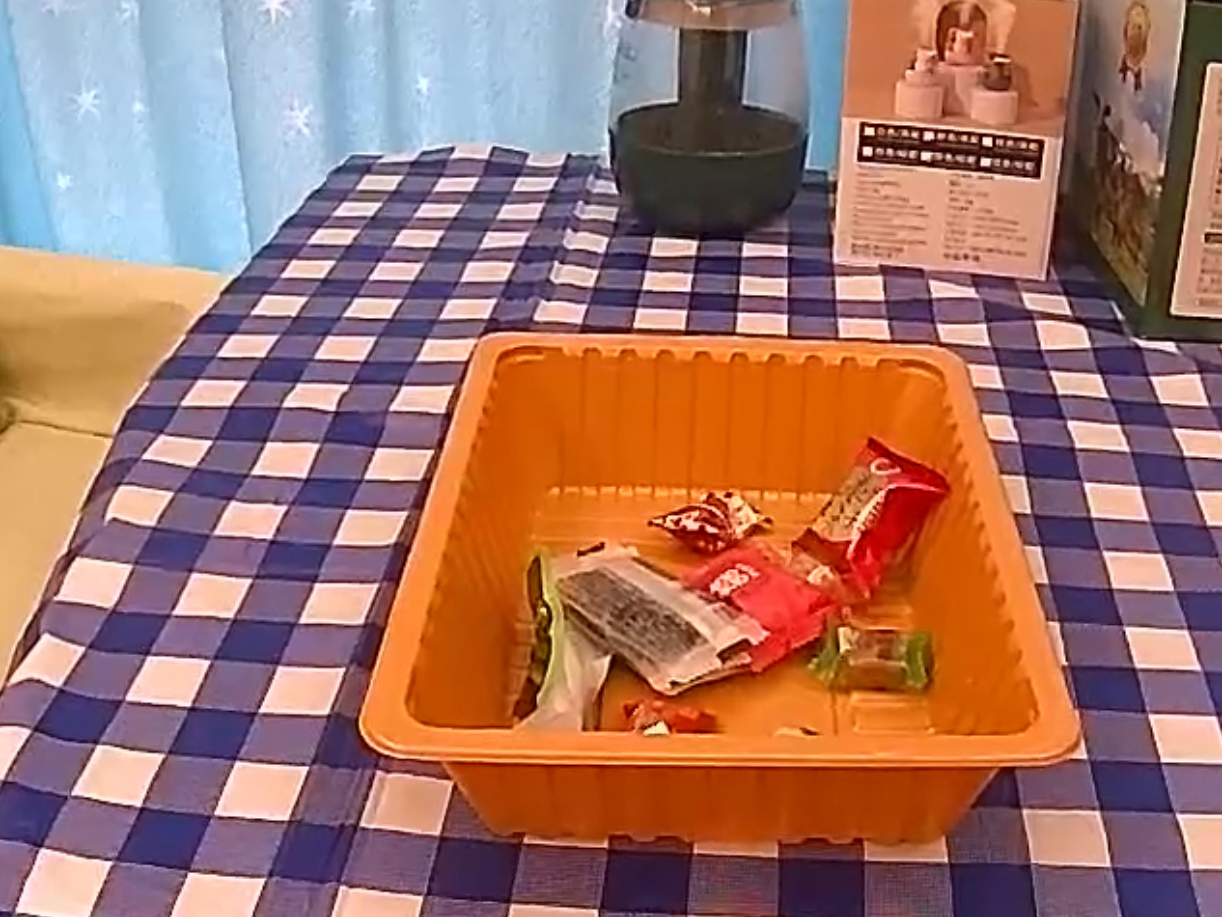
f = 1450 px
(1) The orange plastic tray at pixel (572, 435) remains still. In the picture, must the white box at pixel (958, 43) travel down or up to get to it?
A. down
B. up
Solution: A
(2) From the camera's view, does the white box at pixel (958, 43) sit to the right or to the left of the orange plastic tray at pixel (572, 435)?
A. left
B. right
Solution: B
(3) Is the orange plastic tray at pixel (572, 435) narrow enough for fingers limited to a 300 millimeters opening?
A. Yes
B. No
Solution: A
